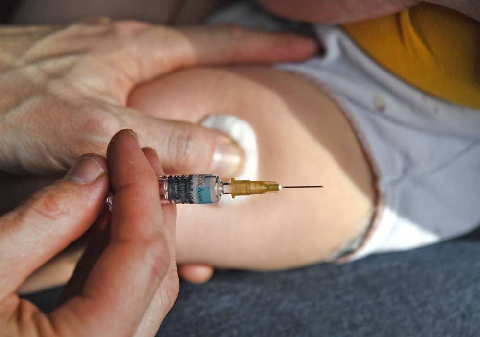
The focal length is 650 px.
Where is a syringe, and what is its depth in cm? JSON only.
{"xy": [211, 187], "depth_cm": 24.9}
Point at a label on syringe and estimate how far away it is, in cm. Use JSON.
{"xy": [192, 189], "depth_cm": 24.9}
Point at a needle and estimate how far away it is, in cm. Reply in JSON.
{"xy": [299, 187], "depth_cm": 26.2}
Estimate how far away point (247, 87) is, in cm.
31.4
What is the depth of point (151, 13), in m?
0.380
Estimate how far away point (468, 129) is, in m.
0.310
